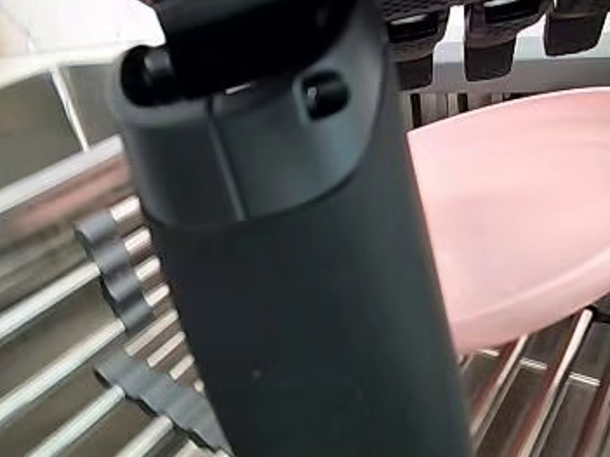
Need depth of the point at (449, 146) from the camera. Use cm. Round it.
roughly 30 centimetres
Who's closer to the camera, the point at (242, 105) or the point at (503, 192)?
the point at (242, 105)
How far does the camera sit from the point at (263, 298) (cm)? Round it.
roughly 5 centimetres
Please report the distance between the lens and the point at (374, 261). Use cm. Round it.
roughly 5 centimetres
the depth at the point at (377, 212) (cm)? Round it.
roughly 5 centimetres
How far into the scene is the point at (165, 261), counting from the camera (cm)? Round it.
roughly 5 centimetres
